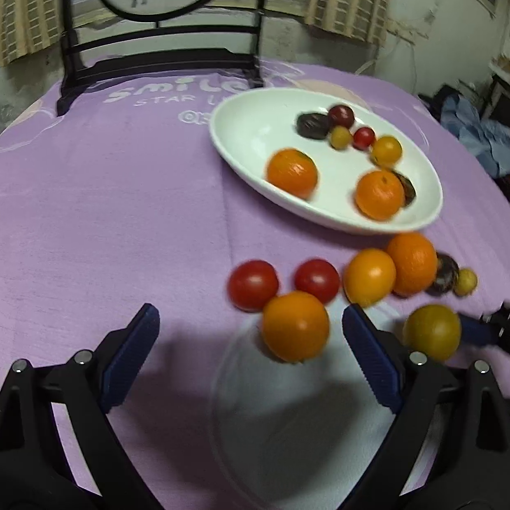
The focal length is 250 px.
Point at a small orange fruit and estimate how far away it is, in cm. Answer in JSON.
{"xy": [292, 171], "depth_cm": 18.1}
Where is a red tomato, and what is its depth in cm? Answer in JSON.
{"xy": [253, 284], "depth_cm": 13.8}
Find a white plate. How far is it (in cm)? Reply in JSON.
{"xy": [253, 124], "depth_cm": 27.2}
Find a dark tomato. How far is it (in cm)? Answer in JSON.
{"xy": [315, 276], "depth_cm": 14.4}
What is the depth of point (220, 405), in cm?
11.4
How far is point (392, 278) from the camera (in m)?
0.144
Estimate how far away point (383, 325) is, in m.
0.150
